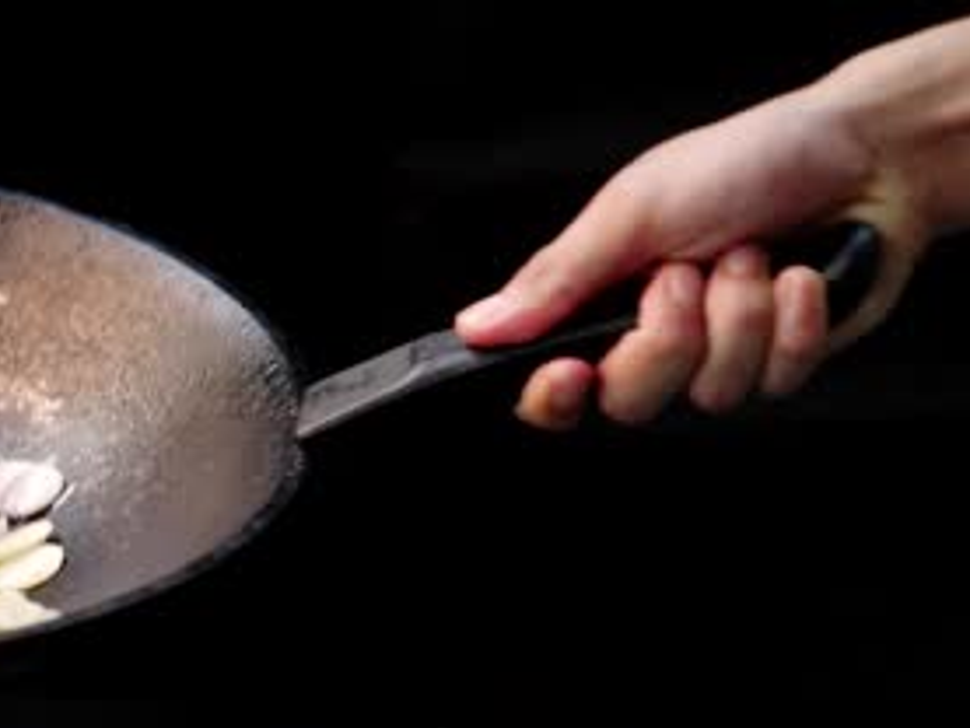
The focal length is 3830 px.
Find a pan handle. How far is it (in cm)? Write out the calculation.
Location: (583, 334)
Edge pixels: (302, 404), (877, 250)
Apparent size = √((877 - 302)² + (404 - 250)²) = 595 px
Actual size ≈ 17.5 cm
Depth = focal length × actual size / apparent size = 3830 × 17.5 / 595 = 112.6 cm
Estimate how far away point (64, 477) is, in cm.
125.5
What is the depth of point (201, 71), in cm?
140.9
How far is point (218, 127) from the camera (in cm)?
141.7
